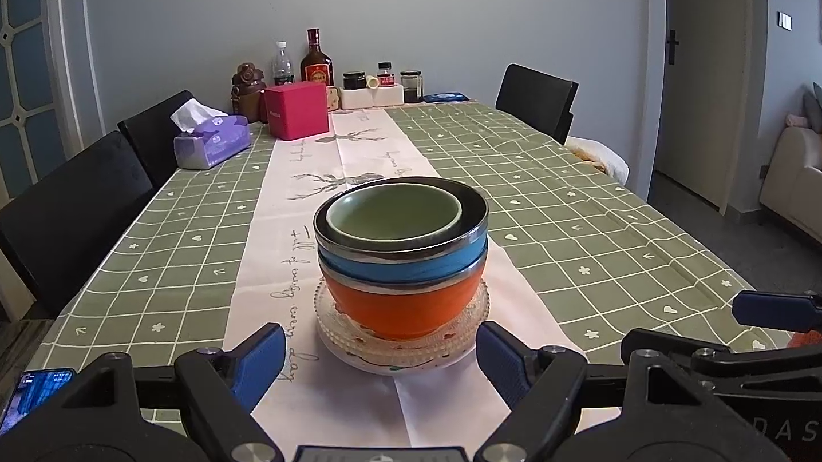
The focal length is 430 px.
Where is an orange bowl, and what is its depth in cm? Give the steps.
Pixel: (392, 315)
Edge pixels: (336, 305), (473, 294)
Apparent size = sqrt((473 - 336)^2 + (305 - 294)^2) = 137 px
True size ≈ 10.0 cm
Distance from the camera = focal length * true size / apparent size = 430 * 10.0 / 137 = 31.4 cm
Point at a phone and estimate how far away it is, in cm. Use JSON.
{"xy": [33, 390], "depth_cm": 26.9}
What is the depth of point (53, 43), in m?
1.041
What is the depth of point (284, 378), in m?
0.317
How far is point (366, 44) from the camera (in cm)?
124.7
